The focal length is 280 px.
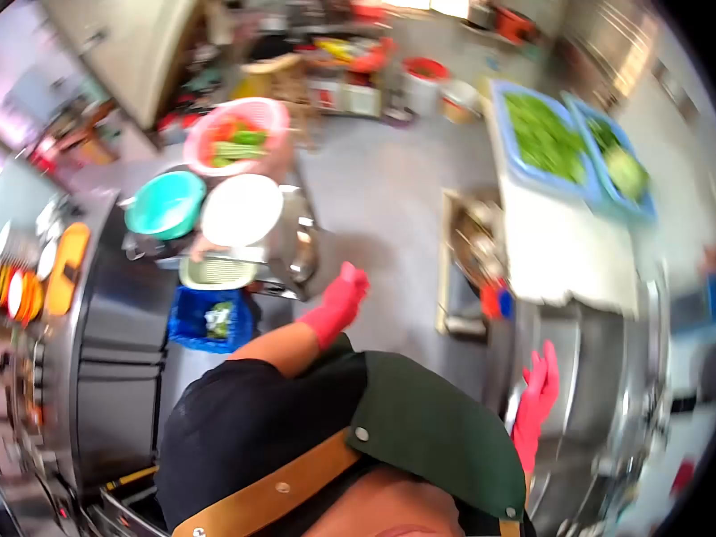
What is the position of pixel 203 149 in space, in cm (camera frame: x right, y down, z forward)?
(-47.6, -38.4, 71.1)

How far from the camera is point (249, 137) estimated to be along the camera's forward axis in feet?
2.131

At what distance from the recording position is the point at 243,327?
106.4 cm

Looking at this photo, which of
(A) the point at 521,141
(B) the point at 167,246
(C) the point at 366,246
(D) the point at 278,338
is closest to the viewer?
(D) the point at 278,338

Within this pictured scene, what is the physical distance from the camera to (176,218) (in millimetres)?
620

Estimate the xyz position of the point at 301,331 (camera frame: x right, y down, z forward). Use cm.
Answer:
(-8.9, 10.1, 42.6)

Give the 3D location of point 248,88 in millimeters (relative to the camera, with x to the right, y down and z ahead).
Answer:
(-688, -1212, 1436)

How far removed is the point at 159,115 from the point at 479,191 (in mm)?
2347

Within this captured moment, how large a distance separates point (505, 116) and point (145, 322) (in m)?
1.498

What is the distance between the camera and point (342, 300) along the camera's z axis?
0.513m

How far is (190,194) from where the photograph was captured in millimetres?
626

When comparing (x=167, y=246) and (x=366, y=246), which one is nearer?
(x=167, y=246)

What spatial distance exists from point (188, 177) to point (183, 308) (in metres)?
0.652

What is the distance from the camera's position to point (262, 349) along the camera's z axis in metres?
0.377

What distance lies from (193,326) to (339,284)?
913mm

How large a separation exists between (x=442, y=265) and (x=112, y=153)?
10.960 ft

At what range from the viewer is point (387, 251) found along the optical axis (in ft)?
5.099

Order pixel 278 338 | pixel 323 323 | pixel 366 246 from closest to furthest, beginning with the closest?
pixel 278 338, pixel 323 323, pixel 366 246

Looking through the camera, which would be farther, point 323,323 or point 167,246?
point 167,246

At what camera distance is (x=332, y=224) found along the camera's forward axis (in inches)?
64.23

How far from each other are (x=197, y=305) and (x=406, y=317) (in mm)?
1052

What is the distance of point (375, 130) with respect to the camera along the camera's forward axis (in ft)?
5.621

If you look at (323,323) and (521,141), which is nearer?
(323,323)
